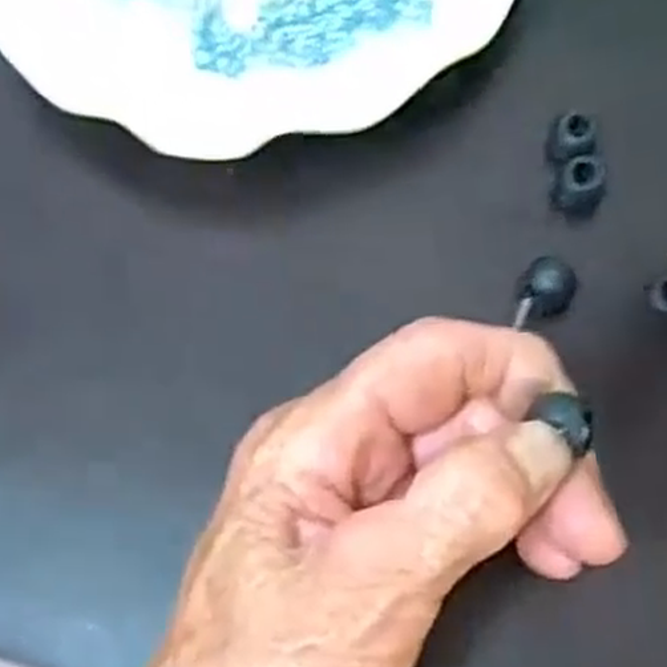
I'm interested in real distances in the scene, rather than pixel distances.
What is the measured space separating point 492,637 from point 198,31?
206 millimetres

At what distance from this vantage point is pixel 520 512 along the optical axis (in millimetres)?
204

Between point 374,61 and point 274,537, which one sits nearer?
point 274,537

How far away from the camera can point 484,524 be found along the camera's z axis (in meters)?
0.201

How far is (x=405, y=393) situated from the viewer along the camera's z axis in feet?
0.738

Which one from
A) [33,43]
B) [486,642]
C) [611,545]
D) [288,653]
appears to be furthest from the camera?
[33,43]

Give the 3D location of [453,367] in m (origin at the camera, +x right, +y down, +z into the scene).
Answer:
(0.028, 0.008, 0.227)

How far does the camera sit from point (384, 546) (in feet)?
0.655

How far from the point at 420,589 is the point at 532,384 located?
2.27 inches

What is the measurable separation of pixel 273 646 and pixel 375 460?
0.047 metres

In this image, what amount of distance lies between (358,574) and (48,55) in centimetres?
19.3

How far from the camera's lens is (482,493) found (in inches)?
7.94

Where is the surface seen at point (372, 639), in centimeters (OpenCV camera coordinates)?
(0.8, 5.9, 19.3)

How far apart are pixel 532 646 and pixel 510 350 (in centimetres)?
9.5

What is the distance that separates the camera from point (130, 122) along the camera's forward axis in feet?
0.948

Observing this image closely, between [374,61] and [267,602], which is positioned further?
[374,61]

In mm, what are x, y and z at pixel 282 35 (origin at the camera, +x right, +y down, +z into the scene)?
(-16, -96, 312)

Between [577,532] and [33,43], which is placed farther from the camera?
[33,43]

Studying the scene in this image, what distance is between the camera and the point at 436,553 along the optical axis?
0.654ft

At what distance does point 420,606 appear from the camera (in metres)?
0.198

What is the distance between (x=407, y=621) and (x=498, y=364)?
6.3 centimetres

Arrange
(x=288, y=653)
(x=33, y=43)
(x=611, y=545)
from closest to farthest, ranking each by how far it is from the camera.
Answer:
1. (x=288, y=653)
2. (x=611, y=545)
3. (x=33, y=43)

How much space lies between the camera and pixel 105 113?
291 mm
